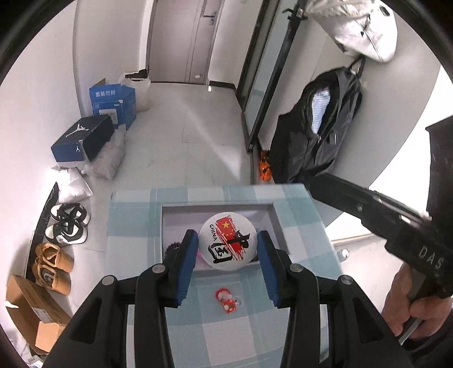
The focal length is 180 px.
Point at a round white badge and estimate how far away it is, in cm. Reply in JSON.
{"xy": [227, 238], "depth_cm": 11.8}
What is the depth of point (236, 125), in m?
1.396
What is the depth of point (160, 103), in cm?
144.3
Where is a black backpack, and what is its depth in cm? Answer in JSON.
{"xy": [299, 153], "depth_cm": 49.3}
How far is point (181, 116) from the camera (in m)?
1.341
